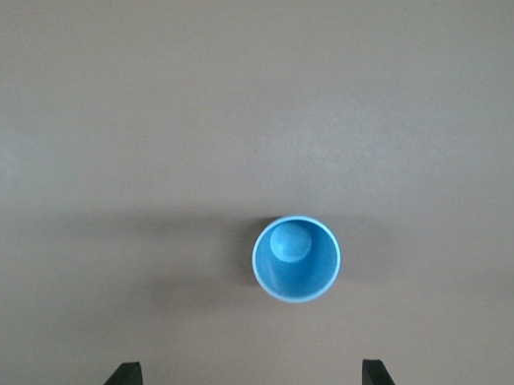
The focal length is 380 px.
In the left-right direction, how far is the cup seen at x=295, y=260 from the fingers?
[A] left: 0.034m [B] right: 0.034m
B
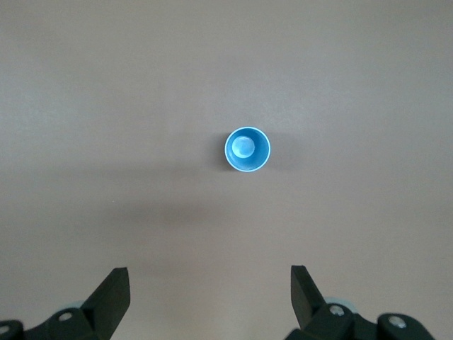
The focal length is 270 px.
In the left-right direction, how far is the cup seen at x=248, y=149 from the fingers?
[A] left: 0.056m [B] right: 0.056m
B
